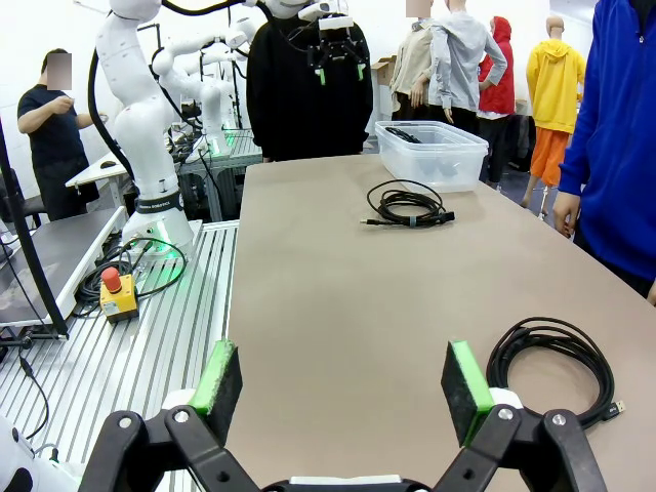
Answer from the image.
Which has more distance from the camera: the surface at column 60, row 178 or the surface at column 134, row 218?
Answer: The surface at column 60, row 178
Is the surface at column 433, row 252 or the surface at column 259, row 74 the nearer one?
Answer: The surface at column 433, row 252
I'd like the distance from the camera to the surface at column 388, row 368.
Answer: Approx. 36.6 cm
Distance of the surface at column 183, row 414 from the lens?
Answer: Approx. 9.8 cm
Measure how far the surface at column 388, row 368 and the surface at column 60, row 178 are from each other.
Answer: Approx. 202.7 cm
